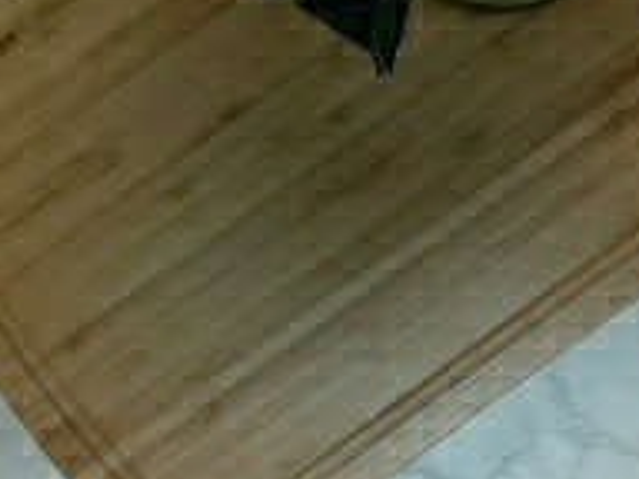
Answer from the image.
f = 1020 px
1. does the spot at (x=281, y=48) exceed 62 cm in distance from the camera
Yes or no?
No.
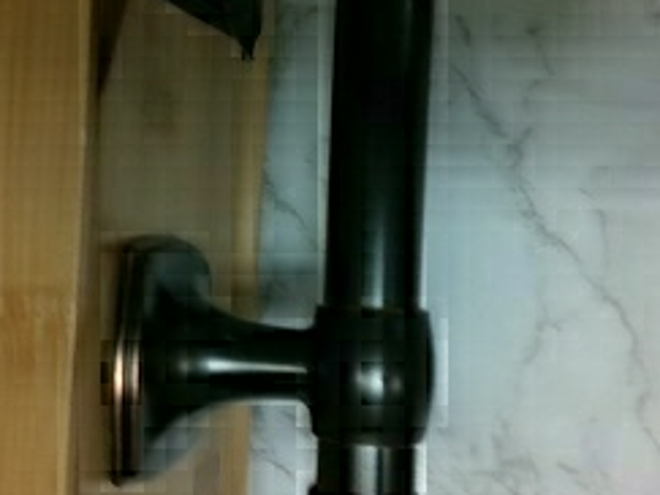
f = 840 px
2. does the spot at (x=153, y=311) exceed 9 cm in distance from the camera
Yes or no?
Yes.
